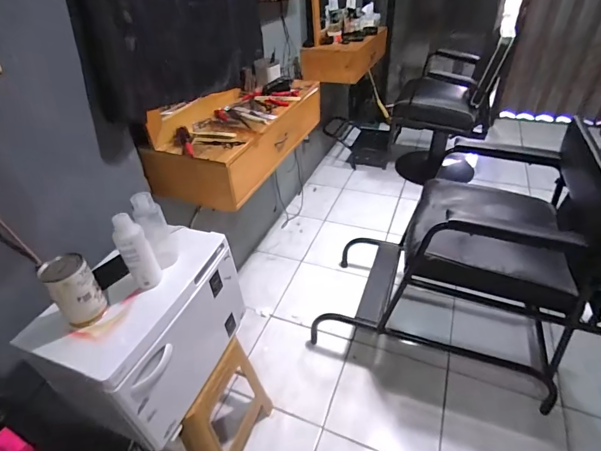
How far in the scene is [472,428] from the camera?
1.274m

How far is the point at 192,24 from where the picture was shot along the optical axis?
1.198 meters

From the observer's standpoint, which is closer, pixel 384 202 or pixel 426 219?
pixel 426 219

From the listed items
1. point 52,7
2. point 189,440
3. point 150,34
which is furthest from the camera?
point 150,34

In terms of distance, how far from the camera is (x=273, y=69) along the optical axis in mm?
1576

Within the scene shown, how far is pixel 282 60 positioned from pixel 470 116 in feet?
3.695

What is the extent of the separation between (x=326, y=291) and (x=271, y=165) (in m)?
0.791

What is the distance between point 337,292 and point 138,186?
110.2cm

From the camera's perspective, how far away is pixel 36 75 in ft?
2.642

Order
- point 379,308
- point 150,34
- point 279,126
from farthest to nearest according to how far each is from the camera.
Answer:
1. point 379,308
2. point 279,126
3. point 150,34

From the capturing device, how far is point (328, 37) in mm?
2190

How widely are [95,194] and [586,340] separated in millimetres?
1846

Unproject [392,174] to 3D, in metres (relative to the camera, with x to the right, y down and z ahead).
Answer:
(0.659, -0.363, 2.580)

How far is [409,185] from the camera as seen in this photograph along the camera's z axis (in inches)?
95.86

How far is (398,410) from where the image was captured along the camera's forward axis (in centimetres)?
133.5

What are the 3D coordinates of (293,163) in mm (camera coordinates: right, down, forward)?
(-46, -393, 2279)

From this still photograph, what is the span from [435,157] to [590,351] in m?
1.483

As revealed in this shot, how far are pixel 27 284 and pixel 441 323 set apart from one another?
63.57 inches

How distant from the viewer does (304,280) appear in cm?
192.3

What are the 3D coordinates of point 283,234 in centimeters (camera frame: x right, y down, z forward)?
(-10.3, 5.8, 219.1)

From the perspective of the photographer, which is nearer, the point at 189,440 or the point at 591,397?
the point at 189,440

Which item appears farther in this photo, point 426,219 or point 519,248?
point 426,219

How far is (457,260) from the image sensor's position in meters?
1.110
